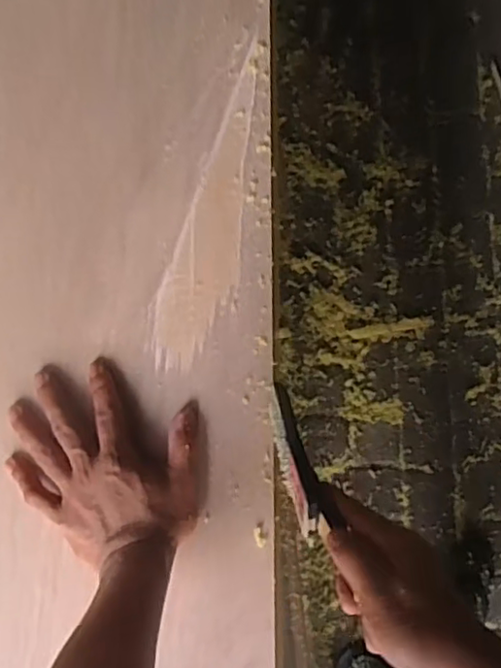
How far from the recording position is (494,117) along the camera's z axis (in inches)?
49.75

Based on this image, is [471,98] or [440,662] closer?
[440,662]

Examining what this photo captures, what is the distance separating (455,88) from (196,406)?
3.537 ft

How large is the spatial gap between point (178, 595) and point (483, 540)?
875mm

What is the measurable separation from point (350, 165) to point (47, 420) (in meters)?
0.963

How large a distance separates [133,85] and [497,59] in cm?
102.4

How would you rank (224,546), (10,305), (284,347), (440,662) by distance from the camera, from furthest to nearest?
(284,347), (10,305), (224,546), (440,662)

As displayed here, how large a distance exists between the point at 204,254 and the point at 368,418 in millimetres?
790

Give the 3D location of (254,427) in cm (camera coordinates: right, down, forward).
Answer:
(0.6, 7.7, 49.0)

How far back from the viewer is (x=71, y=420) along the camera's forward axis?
1.600 ft

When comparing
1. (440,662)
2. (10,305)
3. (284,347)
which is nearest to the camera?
(440,662)

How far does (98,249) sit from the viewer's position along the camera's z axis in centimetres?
53.2

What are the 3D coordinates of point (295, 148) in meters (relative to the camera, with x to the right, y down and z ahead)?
(0.102, -0.372, 1.303)

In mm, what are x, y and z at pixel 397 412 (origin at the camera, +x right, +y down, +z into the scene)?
(305, 164, 1211)

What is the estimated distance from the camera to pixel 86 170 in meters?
0.539

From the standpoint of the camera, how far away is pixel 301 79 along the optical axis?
1331mm

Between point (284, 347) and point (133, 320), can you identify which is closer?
point (133, 320)

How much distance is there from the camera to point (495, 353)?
1.195 meters

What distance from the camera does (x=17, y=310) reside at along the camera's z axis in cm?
52.8

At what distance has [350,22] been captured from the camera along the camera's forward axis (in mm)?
1333

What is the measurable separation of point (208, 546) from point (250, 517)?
0.041m

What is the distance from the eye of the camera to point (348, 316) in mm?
1251

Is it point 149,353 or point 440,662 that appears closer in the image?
point 440,662
